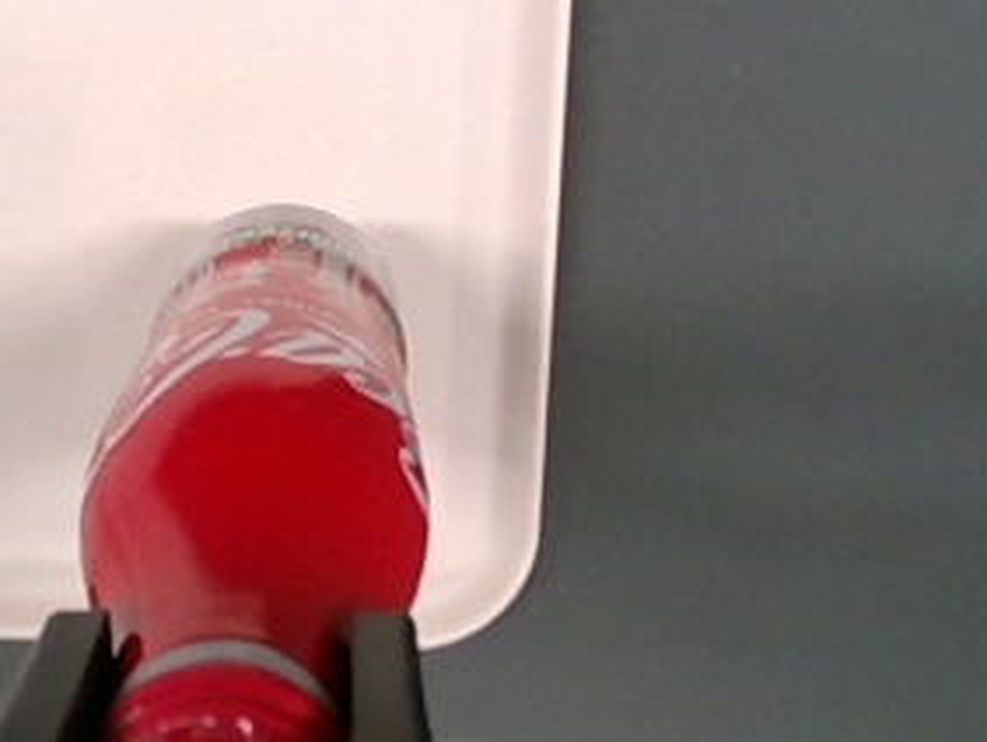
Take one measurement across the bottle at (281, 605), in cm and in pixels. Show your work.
Actual span ≈ 3.9 cm
Edge pixels: (95, 604), (403, 606)
Apparent span = √((403 - 95)² + (606 - 604)²) = 308 px
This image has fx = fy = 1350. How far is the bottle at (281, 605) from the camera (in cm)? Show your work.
Distance from the camera = focal length · actual span / apparent span = 1350 · 3.9 / 308 = 17.1 cm
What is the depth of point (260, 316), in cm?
22.2
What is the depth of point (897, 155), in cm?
34.4
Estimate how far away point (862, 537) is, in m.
0.37
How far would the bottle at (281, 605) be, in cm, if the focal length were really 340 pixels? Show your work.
Distance from the camera = focal length · actual span / apparent span = 340 · 3.9 / 308 = 4.3 cm
